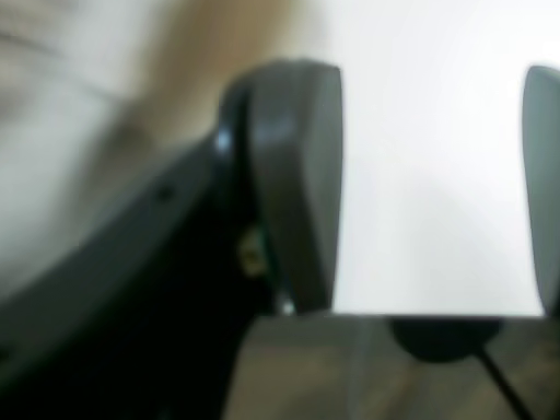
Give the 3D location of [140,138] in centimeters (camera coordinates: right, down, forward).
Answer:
(-3.1, -1.7, 15.3)

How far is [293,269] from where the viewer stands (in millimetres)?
91

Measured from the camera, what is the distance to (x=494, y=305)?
181 millimetres

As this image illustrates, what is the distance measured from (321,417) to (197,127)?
2.904 ft

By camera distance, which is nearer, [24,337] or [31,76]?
[24,337]

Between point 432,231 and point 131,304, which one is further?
point 432,231

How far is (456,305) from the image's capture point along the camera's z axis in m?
0.179

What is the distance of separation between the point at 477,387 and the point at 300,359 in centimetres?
30.0

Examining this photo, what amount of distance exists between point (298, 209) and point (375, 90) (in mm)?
76

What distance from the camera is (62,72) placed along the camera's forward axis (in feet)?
0.470

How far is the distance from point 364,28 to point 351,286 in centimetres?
7.2

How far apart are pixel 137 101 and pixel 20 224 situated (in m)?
0.037

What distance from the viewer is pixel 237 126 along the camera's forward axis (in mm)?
86

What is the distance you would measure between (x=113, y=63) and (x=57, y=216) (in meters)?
0.037

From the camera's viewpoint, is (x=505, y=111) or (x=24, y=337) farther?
(x=505, y=111)

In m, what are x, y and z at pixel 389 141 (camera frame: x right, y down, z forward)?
(0.029, -0.018, 0.158)

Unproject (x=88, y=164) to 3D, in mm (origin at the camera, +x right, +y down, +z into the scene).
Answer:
(-42, -11, 152)

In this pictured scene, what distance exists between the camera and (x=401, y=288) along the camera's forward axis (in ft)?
0.575

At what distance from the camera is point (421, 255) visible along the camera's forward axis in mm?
172

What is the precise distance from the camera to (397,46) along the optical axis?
0.148 meters

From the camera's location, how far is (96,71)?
5.65 inches
